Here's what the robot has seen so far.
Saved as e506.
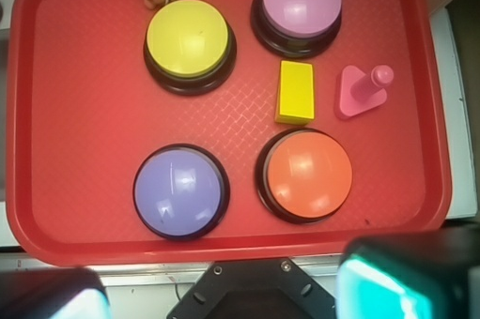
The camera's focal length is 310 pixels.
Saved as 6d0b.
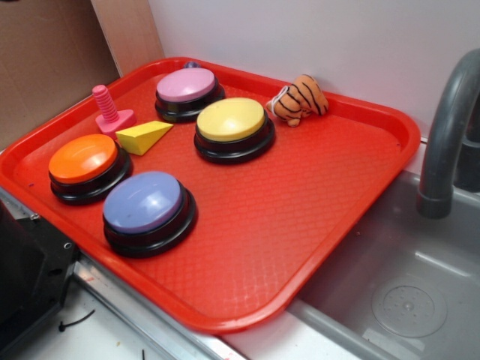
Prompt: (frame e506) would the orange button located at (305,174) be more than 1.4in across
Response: yes

